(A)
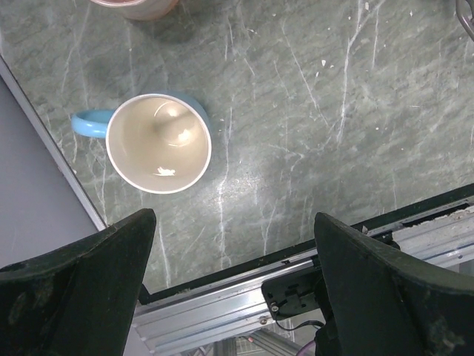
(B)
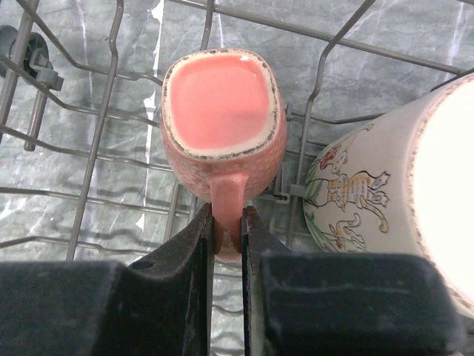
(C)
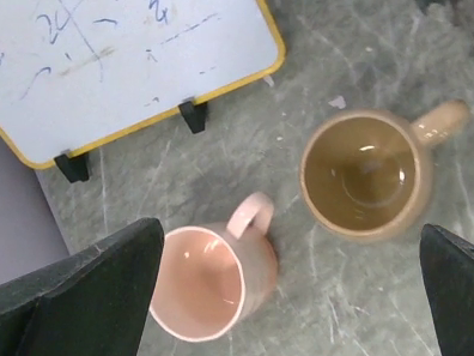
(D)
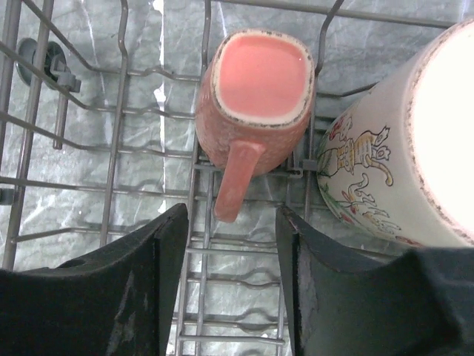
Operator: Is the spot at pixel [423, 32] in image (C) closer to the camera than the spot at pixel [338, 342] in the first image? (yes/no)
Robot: no
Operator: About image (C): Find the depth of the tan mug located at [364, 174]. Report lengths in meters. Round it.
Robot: 0.39 metres
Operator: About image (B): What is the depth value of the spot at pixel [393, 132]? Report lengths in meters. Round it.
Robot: 0.12 metres
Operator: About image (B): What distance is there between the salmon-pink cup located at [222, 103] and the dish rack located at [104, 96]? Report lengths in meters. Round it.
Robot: 0.13 metres
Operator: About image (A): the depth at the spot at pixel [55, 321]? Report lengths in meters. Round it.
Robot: 0.07 metres
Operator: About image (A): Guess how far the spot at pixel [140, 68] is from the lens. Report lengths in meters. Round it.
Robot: 0.30 metres
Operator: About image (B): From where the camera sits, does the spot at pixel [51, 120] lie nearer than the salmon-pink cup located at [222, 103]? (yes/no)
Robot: no
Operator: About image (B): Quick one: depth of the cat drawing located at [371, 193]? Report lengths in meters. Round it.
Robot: 0.12 metres
